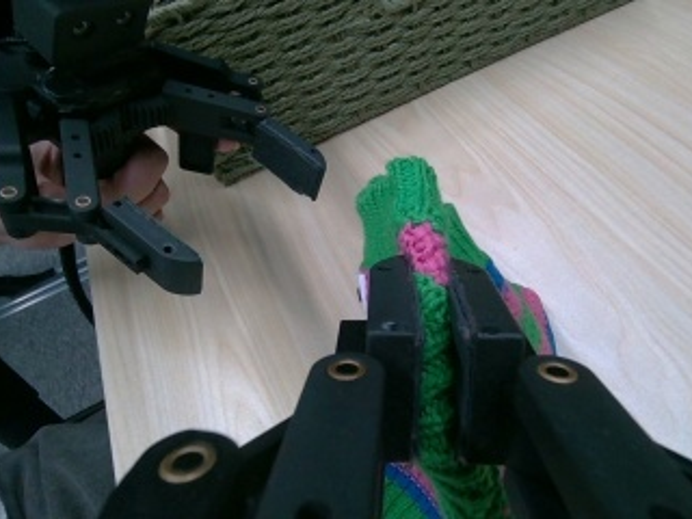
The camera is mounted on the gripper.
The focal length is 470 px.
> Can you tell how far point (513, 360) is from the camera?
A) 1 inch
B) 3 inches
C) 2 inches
B
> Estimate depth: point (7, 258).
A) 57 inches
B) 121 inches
A
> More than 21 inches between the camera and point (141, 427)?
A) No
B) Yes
A
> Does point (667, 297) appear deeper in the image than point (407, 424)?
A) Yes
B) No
A
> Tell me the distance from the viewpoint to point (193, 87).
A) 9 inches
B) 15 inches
A
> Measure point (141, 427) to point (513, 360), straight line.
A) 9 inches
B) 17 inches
A
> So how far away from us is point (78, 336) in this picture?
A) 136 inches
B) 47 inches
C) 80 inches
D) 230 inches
B
